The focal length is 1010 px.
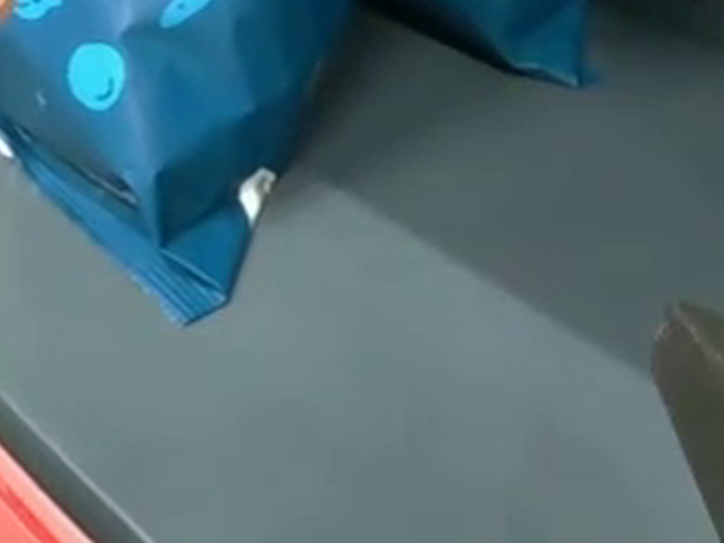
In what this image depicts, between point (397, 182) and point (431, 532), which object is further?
point (397, 182)

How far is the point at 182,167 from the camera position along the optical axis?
259 mm

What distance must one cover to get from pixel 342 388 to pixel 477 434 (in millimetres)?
34

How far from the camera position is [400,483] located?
0.755 ft

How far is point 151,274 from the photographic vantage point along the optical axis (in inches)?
10.51

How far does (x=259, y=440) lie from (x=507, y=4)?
19.2 centimetres

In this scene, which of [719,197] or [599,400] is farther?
[719,197]

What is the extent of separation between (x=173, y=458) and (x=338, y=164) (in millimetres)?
126

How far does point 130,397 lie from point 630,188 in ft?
0.564

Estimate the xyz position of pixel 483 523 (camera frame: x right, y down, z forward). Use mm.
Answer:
(26, 56, 225)

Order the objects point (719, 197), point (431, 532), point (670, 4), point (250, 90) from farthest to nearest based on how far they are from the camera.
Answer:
point (670, 4) > point (719, 197) > point (250, 90) > point (431, 532)

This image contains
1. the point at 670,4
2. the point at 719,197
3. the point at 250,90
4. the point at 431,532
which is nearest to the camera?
the point at 431,532

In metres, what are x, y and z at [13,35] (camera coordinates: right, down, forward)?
(-0.091, -0.062, 0.260)

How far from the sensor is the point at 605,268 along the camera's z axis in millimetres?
297

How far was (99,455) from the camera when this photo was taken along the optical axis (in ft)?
0.736

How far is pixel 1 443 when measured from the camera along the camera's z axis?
0.229m

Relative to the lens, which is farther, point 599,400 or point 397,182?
point 397,182

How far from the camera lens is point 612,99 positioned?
14.50 inches

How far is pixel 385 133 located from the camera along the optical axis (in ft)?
1.103

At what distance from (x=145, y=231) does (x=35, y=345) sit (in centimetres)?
4.6

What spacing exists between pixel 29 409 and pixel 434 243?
4.91 inches

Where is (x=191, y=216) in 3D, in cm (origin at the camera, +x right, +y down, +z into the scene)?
(-4.6, -1.5, 26.9)

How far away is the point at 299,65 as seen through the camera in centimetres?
27.8
